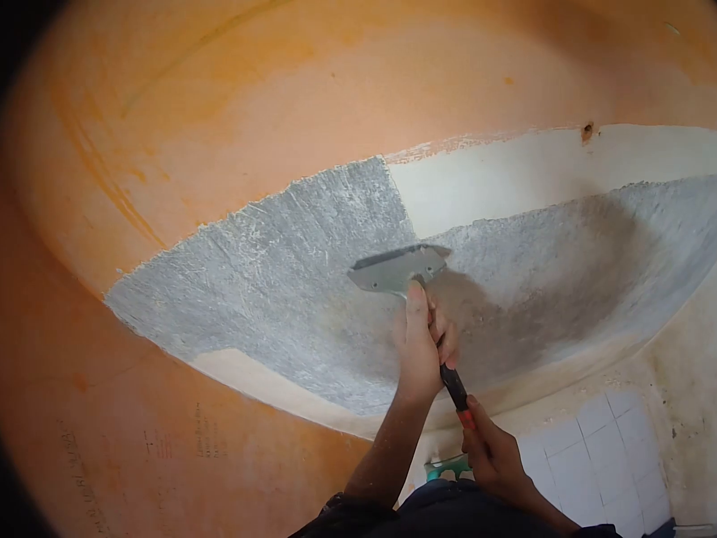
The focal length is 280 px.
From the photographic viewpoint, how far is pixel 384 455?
0.290m

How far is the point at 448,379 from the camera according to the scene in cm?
28.3

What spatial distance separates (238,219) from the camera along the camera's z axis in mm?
252

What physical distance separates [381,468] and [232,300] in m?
0.297

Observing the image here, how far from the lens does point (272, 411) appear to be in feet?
2.390

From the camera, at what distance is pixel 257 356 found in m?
0.466

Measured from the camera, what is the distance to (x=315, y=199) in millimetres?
246

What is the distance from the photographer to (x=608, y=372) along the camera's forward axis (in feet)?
4.489

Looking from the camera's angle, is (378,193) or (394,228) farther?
(394,228)

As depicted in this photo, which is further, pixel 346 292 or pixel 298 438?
pixel 298 438

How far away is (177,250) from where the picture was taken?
0.268 metres

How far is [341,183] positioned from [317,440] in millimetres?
922

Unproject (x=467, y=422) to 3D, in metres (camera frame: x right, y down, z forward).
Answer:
(0.127, 0.186, 0.277)

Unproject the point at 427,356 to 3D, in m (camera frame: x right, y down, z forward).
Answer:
(0.070, 0.090, 0.267)

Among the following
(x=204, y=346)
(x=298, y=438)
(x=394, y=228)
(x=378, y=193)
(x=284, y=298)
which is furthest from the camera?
(x=298, y=438)

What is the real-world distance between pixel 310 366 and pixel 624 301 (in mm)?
827

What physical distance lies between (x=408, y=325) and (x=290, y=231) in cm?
15.4

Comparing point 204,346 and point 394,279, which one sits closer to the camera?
point 394,279

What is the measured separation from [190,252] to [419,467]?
1864 millimetres

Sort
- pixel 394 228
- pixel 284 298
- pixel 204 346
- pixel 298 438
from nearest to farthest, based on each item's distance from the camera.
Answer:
pixel 394 228 → pixel 284 298 → pixel 204 346 → pixel 298 438

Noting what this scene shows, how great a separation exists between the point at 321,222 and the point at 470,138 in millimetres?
159

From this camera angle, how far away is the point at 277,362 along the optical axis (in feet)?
1.618

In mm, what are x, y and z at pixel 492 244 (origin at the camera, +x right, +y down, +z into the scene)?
(161, -31, 305)
